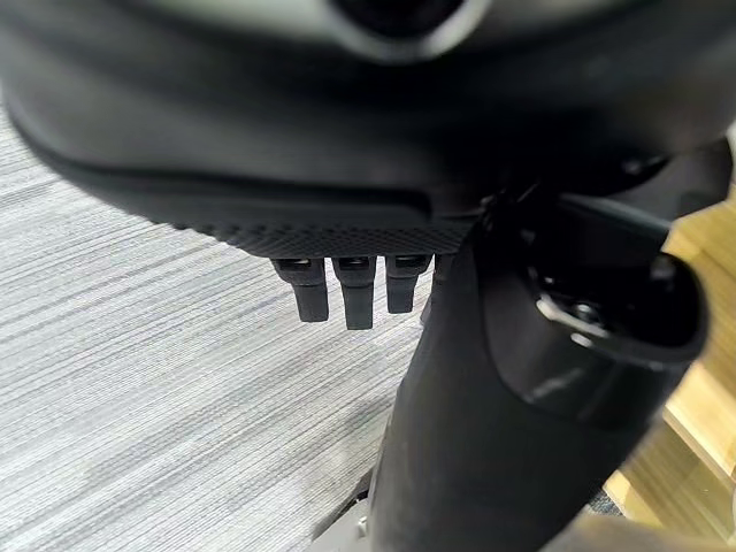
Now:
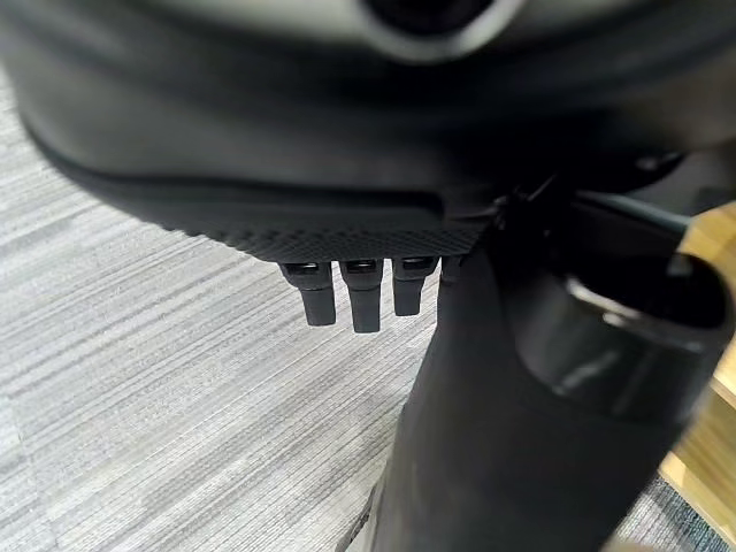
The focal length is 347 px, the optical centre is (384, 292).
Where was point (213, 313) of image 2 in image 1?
[180, 292]
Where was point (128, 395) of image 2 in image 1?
[83, 365]
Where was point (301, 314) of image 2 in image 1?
[270, 302]
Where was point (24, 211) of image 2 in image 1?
[4, 173]
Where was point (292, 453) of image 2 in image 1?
[242, 440]
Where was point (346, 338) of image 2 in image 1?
[312, 330]
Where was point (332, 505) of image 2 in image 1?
[277, 495]
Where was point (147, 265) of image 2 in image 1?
[120, 238]
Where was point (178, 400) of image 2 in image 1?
[133, 376]
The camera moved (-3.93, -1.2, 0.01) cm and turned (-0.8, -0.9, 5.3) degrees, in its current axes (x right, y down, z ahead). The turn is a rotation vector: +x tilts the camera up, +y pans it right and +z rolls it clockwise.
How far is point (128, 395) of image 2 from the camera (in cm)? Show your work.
In image 1: (83, 365)
Lens distortion: small
With the camera's turn undone = (83, 365) rotated by (0.8, 0.9, -5.3) degrees = (101, 386)
Disparity in x = 101 − 128 = -27 px
Pixels from centre = 101 − 384 = -283 px
Depth = (focal length × move right − pixels from centre × move ahead) / disparity = (347 × (-3.93) − (-283) × 0.01) / (-27) = (-1363.71 − (-2.83)) / (-27) = -1360.88 / (-27) = 50.4 cm
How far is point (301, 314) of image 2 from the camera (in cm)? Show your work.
In image 1: (270, 302)
Lens distortion: small
With the camera's turn undone = (270, 302) rotated by (0.8, 0.9, -5.3) degrees = (277, 307)
Disparity in x = 277 − 301 = -24 px
Pixels from centre = 277 − 384 = -107 px
Depth = (focal length × move right − pixels from centre × move ahead) / disparity = (347 × (-3.93) − (-107) × 0.01) / (-24) = (-1363.71 − (-1.07)) / (-24) = -1362.64 / (-24) = 56.8 cm
